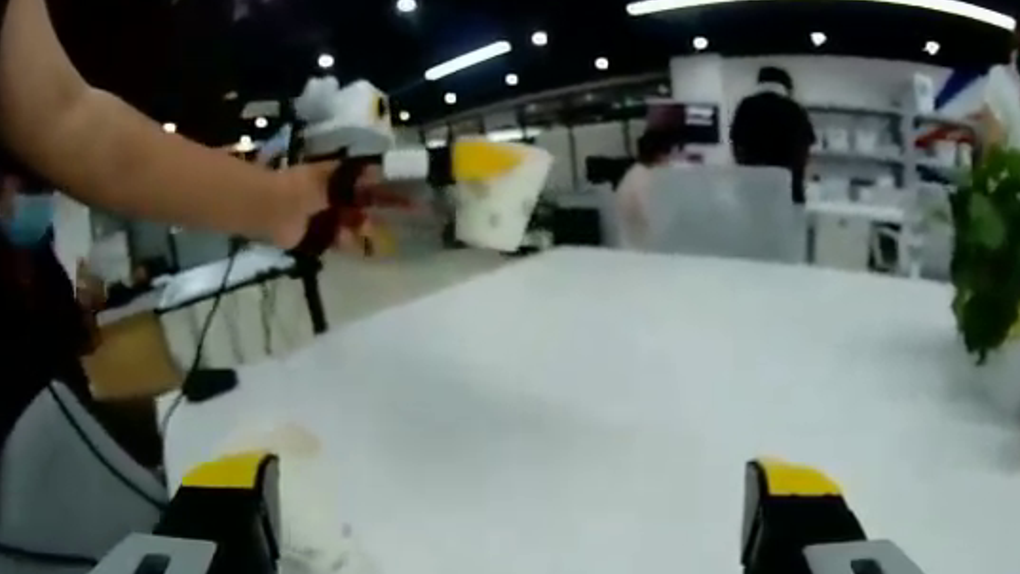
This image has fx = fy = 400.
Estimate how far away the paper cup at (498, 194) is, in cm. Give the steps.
Actual span ≈ 5.5 cm
Endpoints: (469, 183), (534, 208)
Span in pixels = sqrt((534 - 469)^2 + (208 - 183)^2) = 70 px
Distance = focal length * actual span / span in pixels = 400 * 5.5 / 70 = 31.4 cm
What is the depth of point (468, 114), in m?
5.72
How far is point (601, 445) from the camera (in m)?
0.35
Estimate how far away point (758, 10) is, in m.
3.24
